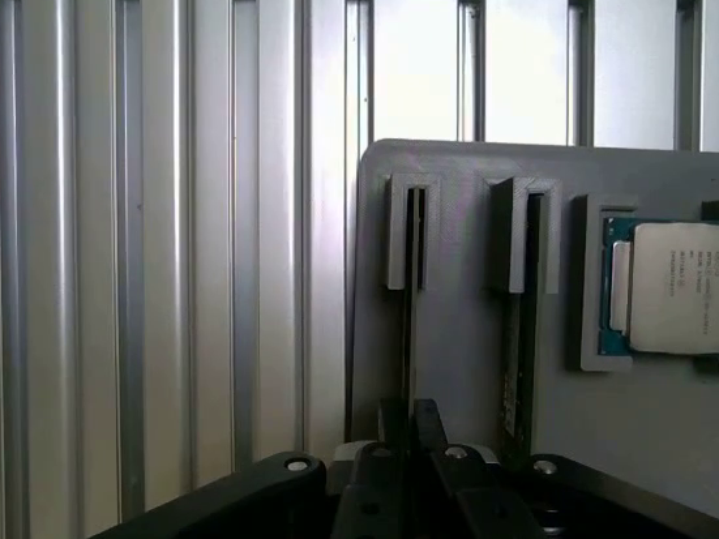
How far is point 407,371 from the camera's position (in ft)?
0.558

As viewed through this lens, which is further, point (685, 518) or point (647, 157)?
point (647, 157)

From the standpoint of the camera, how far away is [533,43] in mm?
181

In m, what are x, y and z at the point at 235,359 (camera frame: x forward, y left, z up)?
(0.182, 0.044, -0.032)

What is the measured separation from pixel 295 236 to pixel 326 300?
2.5cm

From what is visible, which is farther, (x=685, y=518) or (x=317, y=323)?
(x=317, y=323)

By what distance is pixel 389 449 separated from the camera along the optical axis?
11.3 centimetres

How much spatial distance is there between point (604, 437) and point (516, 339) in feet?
0.168

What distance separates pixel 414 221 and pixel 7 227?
0.142 meters

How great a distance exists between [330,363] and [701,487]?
0.137 m

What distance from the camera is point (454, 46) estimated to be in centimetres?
18.1

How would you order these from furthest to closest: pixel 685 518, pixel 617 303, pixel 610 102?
pixel 610 102 → pixel 617 303 → pixel 685 518

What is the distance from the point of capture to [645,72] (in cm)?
18.2

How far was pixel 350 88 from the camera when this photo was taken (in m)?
0.182

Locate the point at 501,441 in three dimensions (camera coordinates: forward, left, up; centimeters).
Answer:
(17.4, -4.9, -5.9)

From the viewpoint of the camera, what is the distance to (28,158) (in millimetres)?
178

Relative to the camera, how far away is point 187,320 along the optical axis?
0.595 ft
